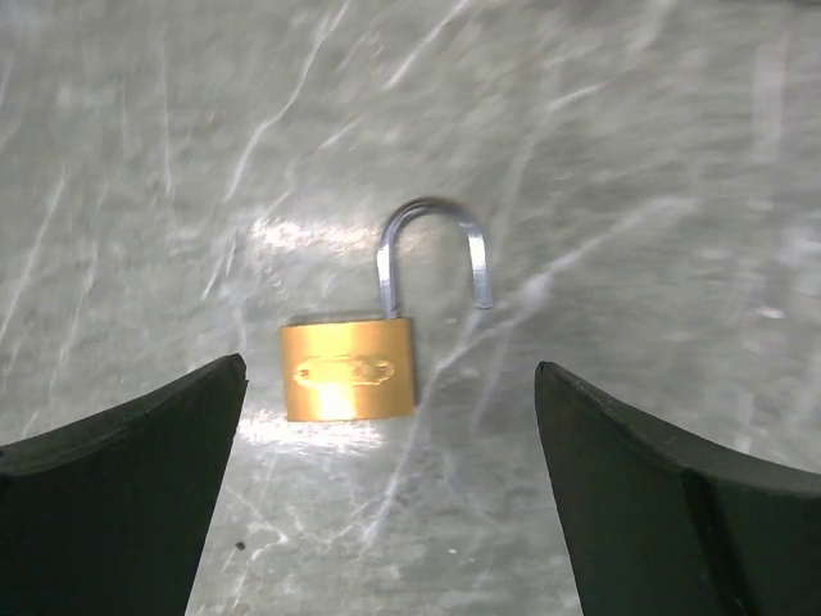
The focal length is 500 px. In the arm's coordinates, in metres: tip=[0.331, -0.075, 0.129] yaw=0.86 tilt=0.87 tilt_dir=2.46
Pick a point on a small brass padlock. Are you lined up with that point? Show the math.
Small brass padlock: at (347, 371)
Where the gripper would land, going straight down: (405, 343)
Gap right in the picture ≈ -0.029 m
Gap up in the picture ≈ -0.014 m
Picture right, in the arm's axes = (cos(yaw), sin(yaw)) = (cos(0.86), sin(0.86)) = (0.652, 0.758)
Picture up, in the arm's axes = (-sin(yaw), cos(yaw)) = (-0.758, 0.652)
Move = gap right × picture right + gap up × picture up = -0.029 × (0.652, 0.758) + (-0.014) × (-0.758, 0.652) = (-0.008, -0.031) m
Goal = tip + move = (0.331, -0.075) + (-0.008, -0.031) = (0.323, -0.106) m
Length of the move = √((-0.008)² + (-0.031)²) = 0.032 m
Lined up (within 0.02 m)? 0.032 ≥ 0.02, so no
